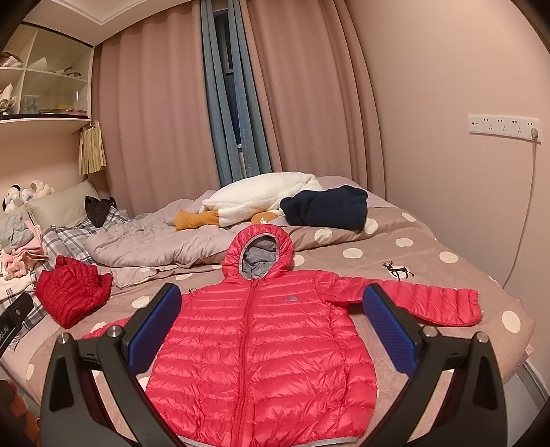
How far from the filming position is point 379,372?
0.798ft

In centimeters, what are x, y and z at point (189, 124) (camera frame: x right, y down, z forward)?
(-53.7, -62.5, 118.1)

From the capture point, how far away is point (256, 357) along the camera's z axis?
0.954 feet

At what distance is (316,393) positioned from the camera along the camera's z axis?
0.212 meters

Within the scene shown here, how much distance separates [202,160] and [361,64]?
4.038 ft

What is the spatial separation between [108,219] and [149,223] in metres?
0.311

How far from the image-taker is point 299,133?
4.016 ft

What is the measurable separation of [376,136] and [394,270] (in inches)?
43.03

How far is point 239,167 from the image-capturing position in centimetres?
128.6

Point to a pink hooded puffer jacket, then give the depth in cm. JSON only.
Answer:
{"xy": [263, 349], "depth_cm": 30.2}

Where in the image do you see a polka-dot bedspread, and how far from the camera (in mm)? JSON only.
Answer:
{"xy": [424, 253], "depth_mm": 488}

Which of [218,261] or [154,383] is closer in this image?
[154,383]

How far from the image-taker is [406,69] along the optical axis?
2.452ft

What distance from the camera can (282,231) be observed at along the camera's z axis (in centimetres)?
62.1

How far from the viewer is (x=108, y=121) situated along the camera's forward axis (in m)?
1.089

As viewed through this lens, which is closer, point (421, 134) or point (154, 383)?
point (154, 383)

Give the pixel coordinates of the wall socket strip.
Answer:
[504, 125]

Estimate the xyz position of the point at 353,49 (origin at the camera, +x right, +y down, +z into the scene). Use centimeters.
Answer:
(51.9, -115.5, 101.6)

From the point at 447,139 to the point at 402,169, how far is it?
1.429 feet

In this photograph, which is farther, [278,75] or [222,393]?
[278,75]
